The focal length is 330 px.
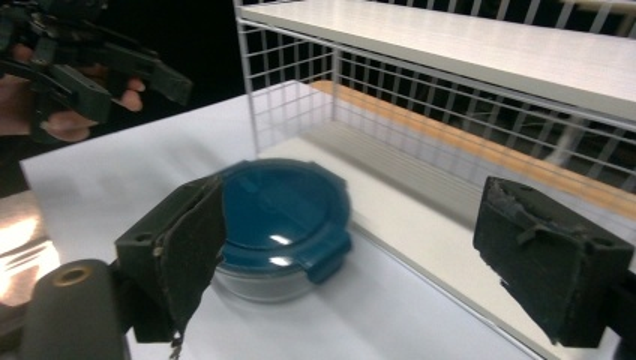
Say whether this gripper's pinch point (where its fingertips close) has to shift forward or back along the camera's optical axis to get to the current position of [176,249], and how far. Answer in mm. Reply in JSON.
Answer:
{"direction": "back", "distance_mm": 44}

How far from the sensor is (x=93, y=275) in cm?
6.0

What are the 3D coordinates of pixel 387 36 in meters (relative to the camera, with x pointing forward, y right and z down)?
(0.251, 0.054, -0.110)

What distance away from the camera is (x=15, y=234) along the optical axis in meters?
1.110

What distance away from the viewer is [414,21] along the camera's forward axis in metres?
0.310

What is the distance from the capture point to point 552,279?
0.228ft

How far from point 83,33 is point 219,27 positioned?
0.977m

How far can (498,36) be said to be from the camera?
0.262 meters

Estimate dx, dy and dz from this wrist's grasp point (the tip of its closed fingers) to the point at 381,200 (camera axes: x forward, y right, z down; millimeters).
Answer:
(267, 66, 17)

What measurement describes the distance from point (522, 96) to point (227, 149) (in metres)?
0.401

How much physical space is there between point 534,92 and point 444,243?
18.5 cm

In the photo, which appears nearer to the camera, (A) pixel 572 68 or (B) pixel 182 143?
(A) pixel 572 68

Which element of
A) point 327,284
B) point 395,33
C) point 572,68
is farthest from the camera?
point 327,284

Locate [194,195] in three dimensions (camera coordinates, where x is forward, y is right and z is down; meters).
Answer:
(0.080, -0.030, 0.004)

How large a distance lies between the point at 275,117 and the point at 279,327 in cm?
39.0

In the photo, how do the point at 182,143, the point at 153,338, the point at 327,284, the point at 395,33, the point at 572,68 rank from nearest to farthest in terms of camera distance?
the point at 153,338 < the point at 572,68 < the point at 395,33 < the point at 327,284 < the point at 182,143

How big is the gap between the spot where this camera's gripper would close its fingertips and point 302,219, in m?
0.165

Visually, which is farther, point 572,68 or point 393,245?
point 393,245

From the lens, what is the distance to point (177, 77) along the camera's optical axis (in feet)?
1.002

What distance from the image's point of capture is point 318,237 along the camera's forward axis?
0.258 metres

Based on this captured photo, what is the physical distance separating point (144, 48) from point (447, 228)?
0.350 m

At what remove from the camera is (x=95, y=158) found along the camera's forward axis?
0.474 metres

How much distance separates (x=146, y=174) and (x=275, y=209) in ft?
0.831

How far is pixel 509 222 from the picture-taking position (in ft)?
0.267

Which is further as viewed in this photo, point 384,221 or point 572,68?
point 384,221

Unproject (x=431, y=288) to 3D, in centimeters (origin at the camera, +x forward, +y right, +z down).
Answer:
(30.1, 10.5, 10.1)

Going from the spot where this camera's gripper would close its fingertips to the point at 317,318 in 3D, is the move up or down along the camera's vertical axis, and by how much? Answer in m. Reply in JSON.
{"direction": "down", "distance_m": 0.112}
